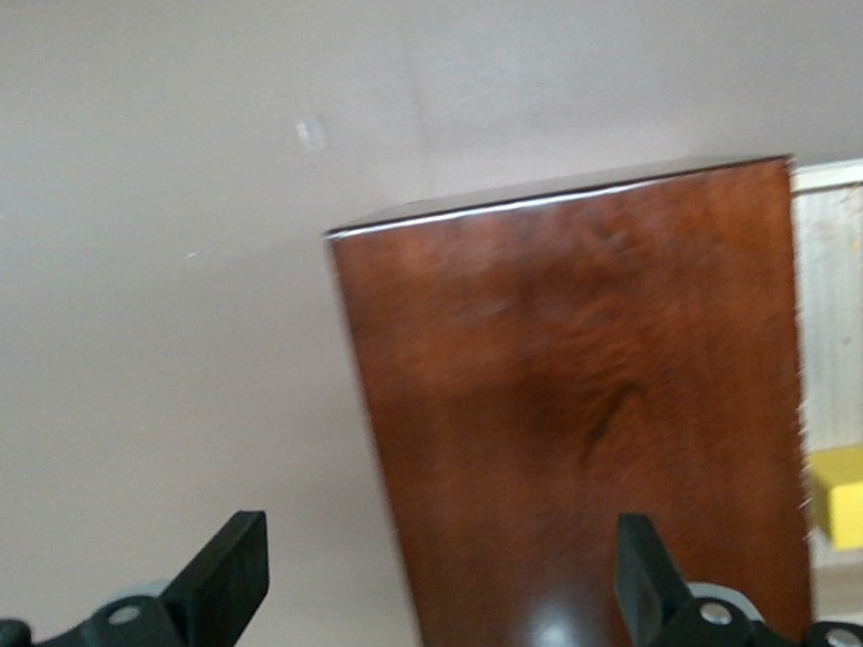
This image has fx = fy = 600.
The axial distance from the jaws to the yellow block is 259 mm.
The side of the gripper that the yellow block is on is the right.
